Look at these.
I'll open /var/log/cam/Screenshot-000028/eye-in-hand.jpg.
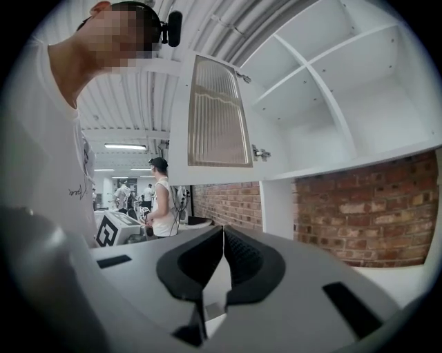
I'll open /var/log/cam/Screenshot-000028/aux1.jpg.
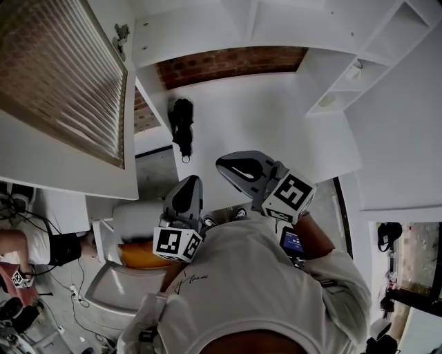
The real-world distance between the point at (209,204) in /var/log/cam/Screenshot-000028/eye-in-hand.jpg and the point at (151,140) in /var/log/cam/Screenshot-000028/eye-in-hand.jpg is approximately ten feet.
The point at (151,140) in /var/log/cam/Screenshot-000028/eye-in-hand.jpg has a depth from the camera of ten feet.
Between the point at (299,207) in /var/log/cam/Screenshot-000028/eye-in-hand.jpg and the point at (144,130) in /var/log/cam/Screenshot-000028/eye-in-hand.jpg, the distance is eleven feet.
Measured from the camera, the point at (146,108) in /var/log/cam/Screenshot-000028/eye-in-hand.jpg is five feet away.
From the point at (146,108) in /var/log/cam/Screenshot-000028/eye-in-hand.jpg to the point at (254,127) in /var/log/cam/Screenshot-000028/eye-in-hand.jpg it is eight feet.
